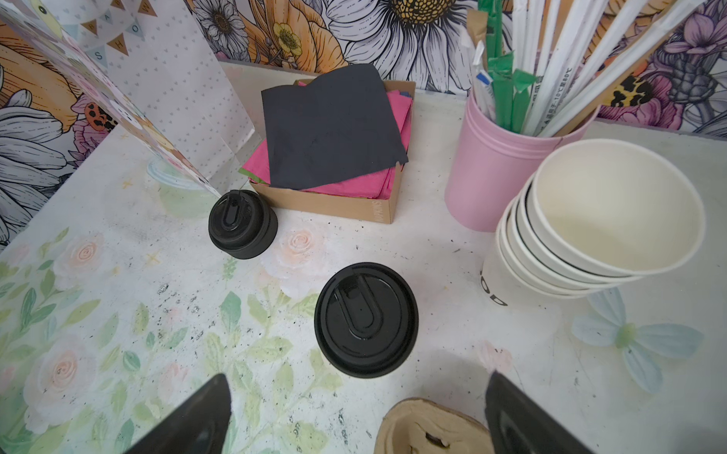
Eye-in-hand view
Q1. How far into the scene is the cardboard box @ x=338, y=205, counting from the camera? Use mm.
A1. 358 millimeters

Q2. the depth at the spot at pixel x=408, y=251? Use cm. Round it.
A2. 35 centimeters

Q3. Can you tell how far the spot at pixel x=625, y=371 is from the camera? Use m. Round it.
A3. 0.27 meters

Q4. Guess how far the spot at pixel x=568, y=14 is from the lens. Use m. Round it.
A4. 0.23 meters

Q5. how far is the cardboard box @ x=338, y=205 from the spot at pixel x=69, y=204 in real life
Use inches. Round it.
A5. 21 inches

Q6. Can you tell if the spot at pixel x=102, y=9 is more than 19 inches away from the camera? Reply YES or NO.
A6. NO

